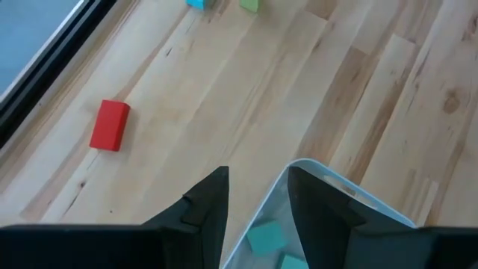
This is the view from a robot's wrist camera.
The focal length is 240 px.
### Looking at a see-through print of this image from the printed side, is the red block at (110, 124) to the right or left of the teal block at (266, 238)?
left

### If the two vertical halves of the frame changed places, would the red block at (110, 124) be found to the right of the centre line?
yes

